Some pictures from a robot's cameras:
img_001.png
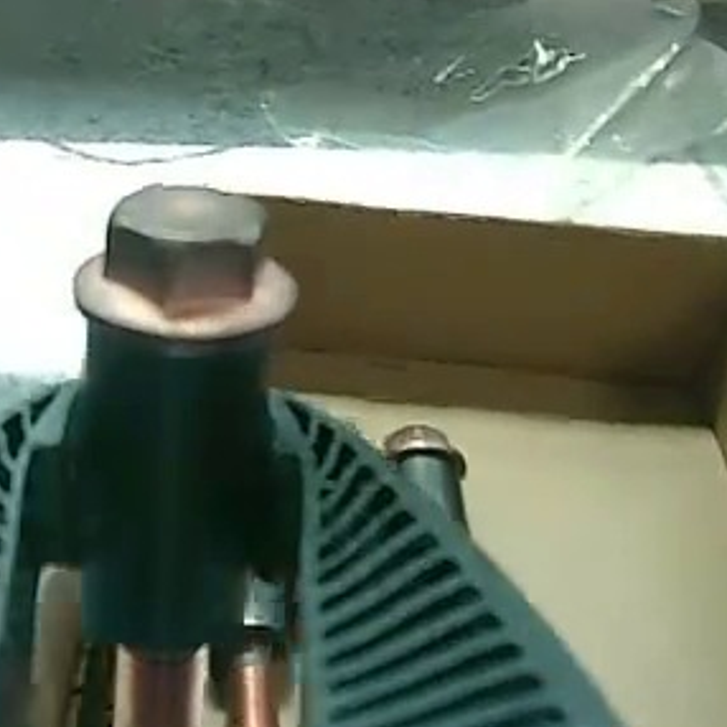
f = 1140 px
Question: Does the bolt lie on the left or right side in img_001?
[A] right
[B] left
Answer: B

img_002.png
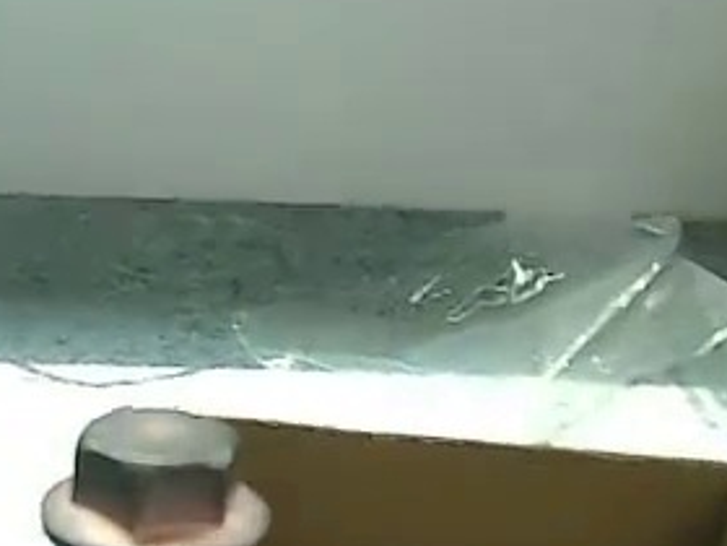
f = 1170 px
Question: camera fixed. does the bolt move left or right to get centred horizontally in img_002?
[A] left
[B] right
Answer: B

